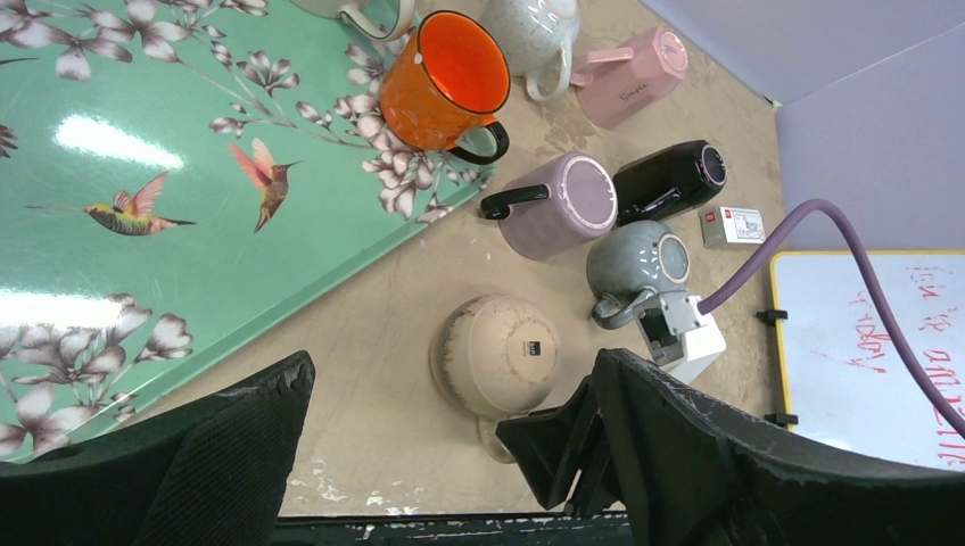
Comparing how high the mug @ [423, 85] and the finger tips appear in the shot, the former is higher.
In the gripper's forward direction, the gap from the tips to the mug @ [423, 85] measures 0.27 m.
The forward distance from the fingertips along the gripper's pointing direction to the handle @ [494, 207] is 0.27 m.
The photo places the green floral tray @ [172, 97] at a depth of 0.34 m.
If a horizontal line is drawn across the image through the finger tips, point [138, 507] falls below it.
